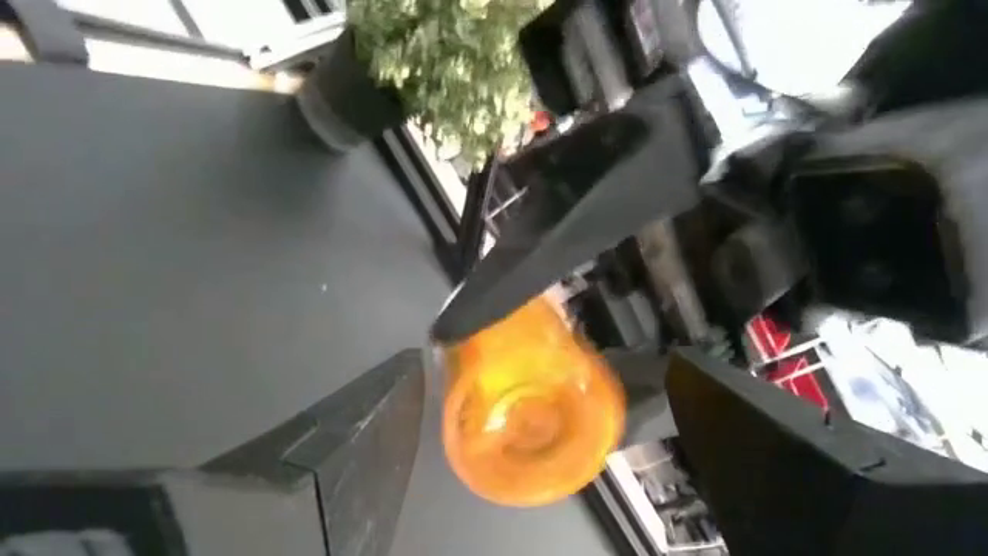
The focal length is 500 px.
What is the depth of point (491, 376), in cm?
11.2
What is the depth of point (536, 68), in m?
0.173
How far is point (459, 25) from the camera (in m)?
0.324
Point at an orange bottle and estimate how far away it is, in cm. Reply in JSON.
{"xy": [533, 406], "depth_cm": 11.2}
